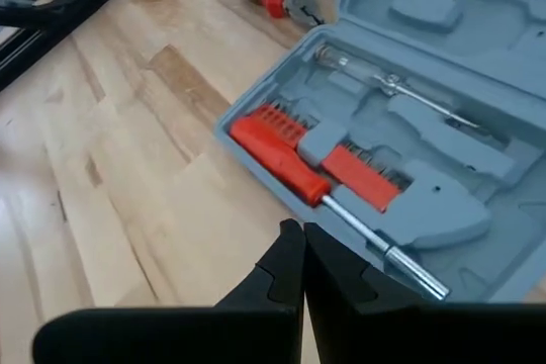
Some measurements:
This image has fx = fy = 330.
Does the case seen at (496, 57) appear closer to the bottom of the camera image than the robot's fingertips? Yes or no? No.
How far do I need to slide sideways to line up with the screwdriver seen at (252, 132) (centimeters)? From here, 2.7 cm left.
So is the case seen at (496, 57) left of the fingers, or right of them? I'm going with right.
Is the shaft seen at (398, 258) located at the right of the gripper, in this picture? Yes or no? Yes
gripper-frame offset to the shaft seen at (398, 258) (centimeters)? Move 5.4 cm right, 4.2 cm down and 5.1 cm forward.
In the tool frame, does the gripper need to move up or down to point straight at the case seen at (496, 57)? In the gripper's frame, the vertical direction toward the case seen at (496, 57) is up.
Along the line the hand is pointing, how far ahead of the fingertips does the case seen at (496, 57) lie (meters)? Approx. 0.125 m.
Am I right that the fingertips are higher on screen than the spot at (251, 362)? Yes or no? Yes.
